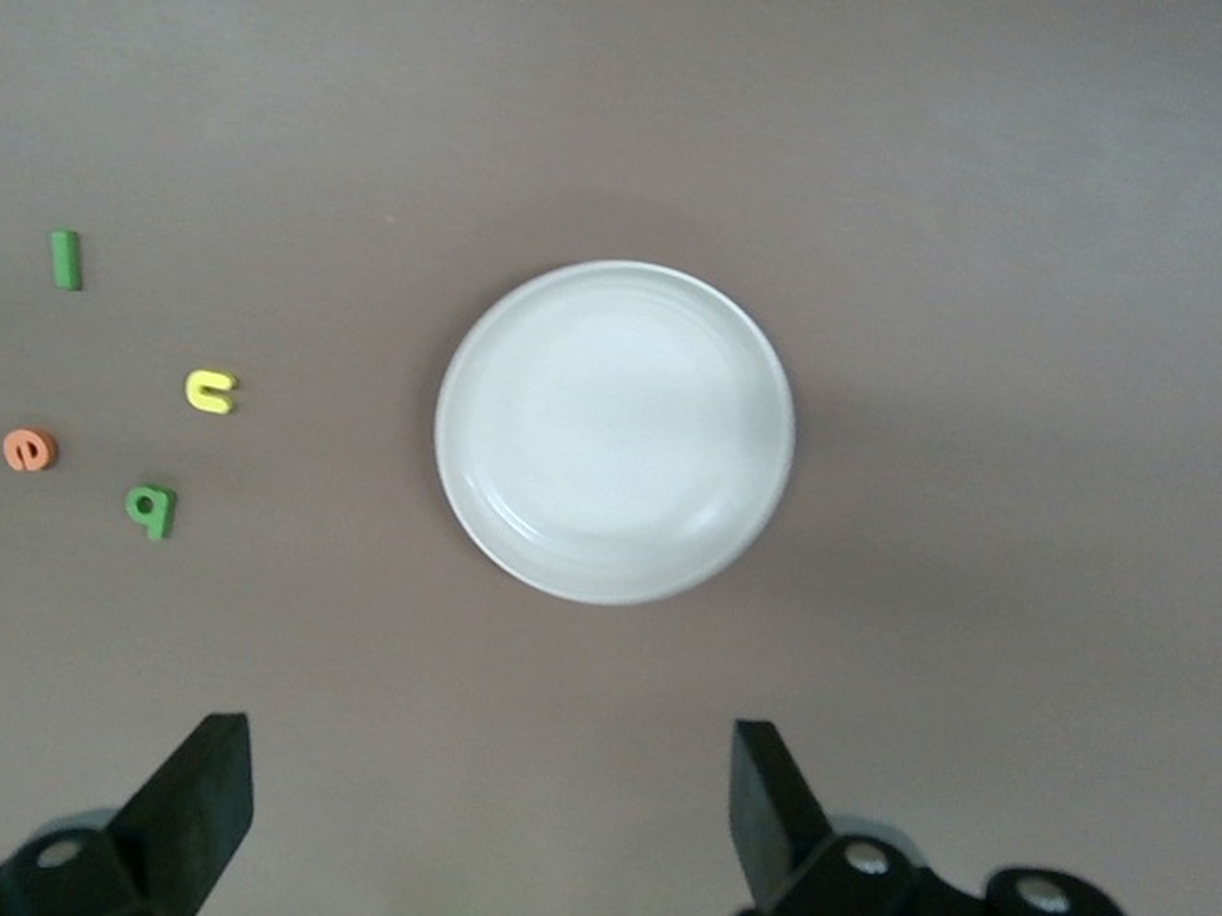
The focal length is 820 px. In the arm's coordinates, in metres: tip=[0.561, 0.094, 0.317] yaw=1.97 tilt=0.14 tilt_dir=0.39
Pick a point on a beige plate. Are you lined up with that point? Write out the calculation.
Beige plate: at (615, 435)
Going straight down, the gripper lands at: (527, 403)
Offset right in the image ≈ 0.050 m
Offset up in the image ≈ -0.020 m
Image right, in the arm's axes = (cos(yaw), sin(yaw)) = (cos(1.97), sin(1.97)) = (-0.389, 0.921)
Image up, in the arm's axes = (-sin(yaw), cos(yaw)) = (-0.921, -0.389)
Move = offset right * image right + offset up * image up = 0.050 * (-0.389, 0.921) + (-0.020) * (-0.921, -0.389) = (-0.001, 0.054) m
Goal = tip + move = (0.561, 0.094) + (-0.001, 0.054) = (0.560, 0.148) m
Distance to move = sqrt((-0.001)^2 + 0.054^2) = 0.054 m
Lined up (within 0.02 m)? 0.054 >= 0.02, so no
